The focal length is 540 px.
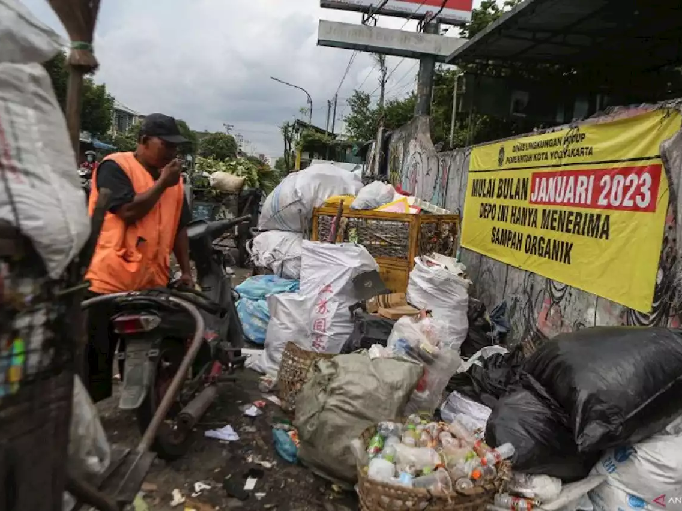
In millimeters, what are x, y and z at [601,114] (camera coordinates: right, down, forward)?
(1858, -1009, 3816)

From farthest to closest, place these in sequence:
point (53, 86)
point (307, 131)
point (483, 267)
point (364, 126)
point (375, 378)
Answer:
point (364, 126), point (307, 131), point (483, 267), point (375, 378), point (53, 86)

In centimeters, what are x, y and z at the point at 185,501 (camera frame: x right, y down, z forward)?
(-77, 122, 265)

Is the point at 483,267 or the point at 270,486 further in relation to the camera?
the point at 483,267

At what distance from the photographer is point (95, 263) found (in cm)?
283

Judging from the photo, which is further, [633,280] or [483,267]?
[483,267]

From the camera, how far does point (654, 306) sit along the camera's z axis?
3.08 m

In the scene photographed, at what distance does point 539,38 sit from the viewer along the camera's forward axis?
7.64 meters

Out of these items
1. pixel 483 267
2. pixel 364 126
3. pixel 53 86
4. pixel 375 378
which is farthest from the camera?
pixel 364 126

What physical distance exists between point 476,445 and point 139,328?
5.68 feet

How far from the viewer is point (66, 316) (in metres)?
1.25

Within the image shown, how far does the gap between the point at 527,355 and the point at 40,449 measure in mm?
3915

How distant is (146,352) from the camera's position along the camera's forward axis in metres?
2.73

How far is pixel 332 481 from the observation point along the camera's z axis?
2.83 meters

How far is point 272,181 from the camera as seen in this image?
13.7m

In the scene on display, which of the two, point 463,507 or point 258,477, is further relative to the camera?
point 258,477

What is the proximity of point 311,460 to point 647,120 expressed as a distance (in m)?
2.81

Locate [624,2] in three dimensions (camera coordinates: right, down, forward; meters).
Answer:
(3.31, -2.96, 6.24)

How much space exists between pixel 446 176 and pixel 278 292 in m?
3.26

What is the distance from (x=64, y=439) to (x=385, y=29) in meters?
16.2

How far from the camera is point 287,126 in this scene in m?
25.4

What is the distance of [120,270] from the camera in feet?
9.27

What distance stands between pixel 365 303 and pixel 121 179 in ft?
7.77
